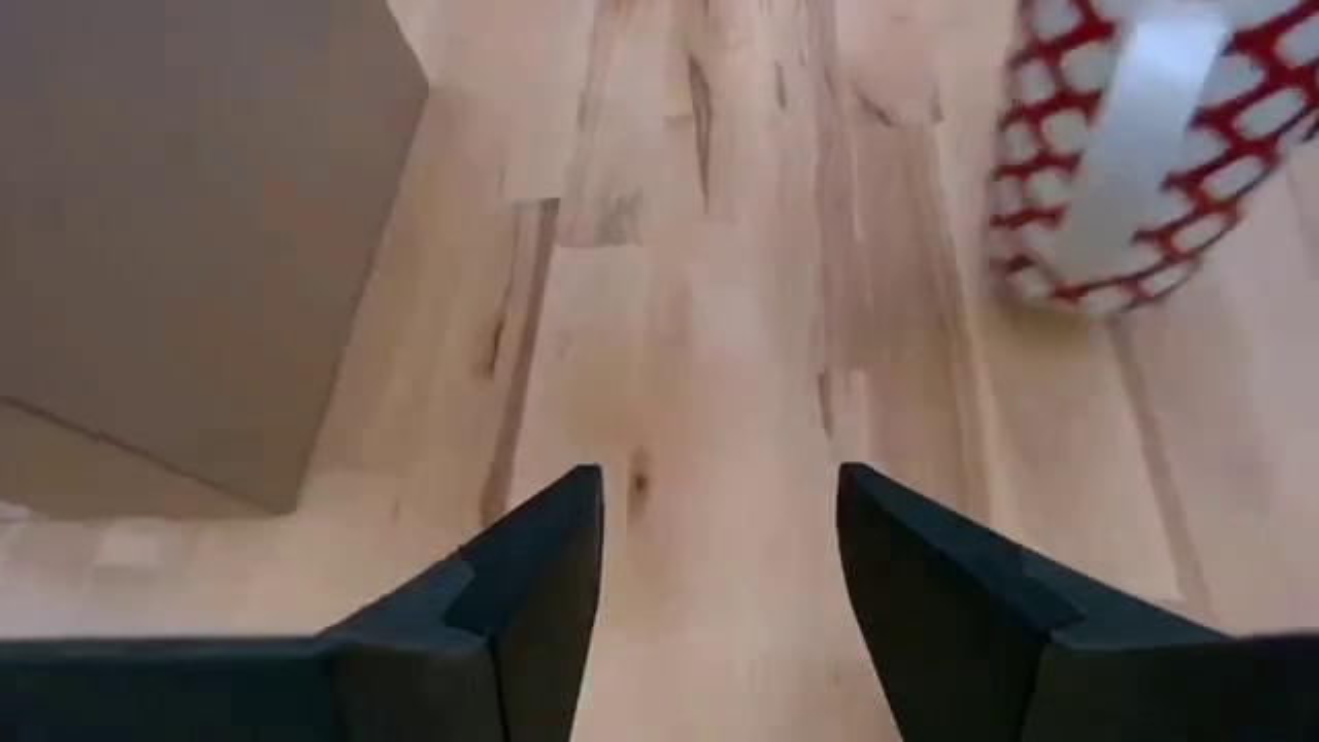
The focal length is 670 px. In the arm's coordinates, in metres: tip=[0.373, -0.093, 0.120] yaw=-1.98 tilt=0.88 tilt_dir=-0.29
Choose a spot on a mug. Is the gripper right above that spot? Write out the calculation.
Mug: pixel (1136, 143)
Where the gripper would land: (752, 630)
Error right in the image ≈ 0.112 m
Error up in the image ≈ 0.104 m
Image right, in the arm's axes = (cos(yaw), sin(yaw)) = (cos(-1.98), sin(-1.98)) = (-0.398, -0.917)
Image up, in the arm's axes = (-sin(yaw), cos(yaw)) = (0.917, -0.398)
Move = error right · image right + error up · image up = 0.112 · (-0.398, -0.917) + 0.104 · (0.917, -0.398) = (0.051, -0.144) m
Goal = tip + move = (0.373, -0.093) + (0.051, -0.144) = (0.424, -0.237) m
Length of the move = √(0.051² + (-0.144)²) = 0.153 m
Lined up (within 0.02 m)? 0.153 ≥ 0.02, so no
